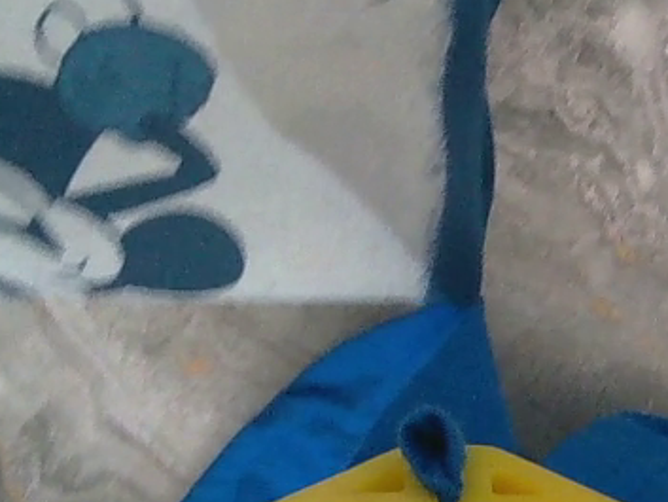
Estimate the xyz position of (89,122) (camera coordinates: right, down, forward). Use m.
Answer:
(-0.041, -0.022, 0.133)

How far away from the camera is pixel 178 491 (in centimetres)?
24.7

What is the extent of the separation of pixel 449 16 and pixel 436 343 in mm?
123

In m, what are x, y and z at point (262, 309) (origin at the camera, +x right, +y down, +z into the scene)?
(-0.022, 0.018, 0.243)

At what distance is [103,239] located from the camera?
0.144m

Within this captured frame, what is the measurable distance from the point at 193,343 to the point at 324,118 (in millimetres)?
133

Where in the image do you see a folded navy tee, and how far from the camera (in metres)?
[322,412], 0.232 metres

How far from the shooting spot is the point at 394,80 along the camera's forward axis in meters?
0.129

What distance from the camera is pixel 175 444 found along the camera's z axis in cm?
24.7

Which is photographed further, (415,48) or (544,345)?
(544,345)

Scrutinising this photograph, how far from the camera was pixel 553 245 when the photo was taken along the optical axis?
23.2 centimetres

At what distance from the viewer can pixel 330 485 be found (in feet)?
0.269

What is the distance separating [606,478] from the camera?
0.717 ft

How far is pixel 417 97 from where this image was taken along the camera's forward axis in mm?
131

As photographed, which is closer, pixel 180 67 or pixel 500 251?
pixel 180 67

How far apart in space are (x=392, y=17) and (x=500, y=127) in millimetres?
117

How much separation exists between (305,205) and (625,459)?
14.4 centimetres

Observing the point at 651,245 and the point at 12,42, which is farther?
the point at 651,245
